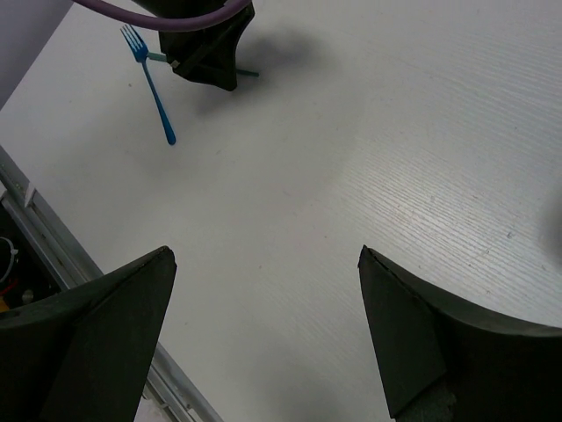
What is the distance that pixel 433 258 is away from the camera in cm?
28.8

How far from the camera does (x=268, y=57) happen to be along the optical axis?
1.319 feet

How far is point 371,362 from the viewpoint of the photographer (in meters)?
0.287

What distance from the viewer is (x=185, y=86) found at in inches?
17.40

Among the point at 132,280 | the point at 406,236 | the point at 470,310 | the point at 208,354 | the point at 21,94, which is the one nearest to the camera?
the point at 470,310

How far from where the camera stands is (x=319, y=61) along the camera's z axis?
37.5cm

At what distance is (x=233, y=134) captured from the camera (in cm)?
39.5

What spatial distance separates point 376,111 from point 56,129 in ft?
1.578

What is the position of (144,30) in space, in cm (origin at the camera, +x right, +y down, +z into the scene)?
(-20.1, -27.3, 50.1)

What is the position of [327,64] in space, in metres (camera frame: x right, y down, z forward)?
(0.050, -0.164, 0.370)

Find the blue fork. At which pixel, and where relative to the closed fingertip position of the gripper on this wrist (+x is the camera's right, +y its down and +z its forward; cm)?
(151, 83), offset (-17.1, -19.7, 31.6)

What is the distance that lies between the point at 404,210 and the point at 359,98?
0.411 feet

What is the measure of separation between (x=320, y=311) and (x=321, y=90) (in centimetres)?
22.7

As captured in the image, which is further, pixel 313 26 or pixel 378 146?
pixel 313 26

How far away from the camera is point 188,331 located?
1.173ft

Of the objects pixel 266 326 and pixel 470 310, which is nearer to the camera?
pixel 470 310

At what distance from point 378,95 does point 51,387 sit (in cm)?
34.3

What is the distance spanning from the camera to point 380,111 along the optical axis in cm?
33.5
